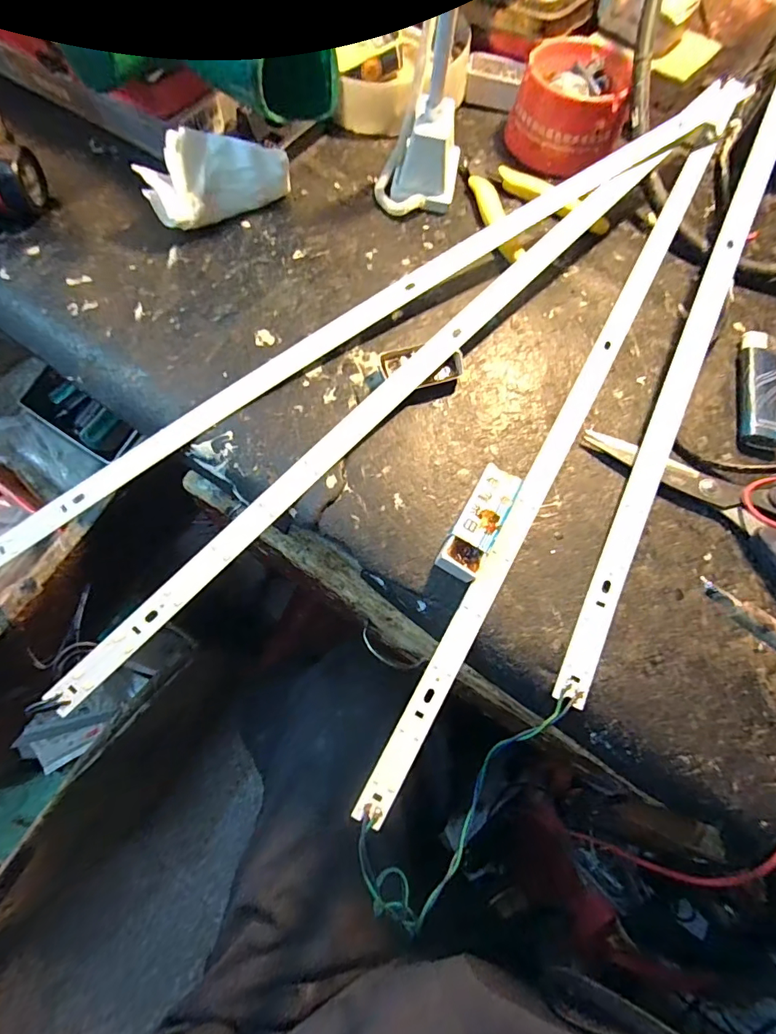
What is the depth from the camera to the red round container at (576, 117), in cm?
35.2
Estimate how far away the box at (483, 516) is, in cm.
24.6
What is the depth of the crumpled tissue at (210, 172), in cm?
30.9
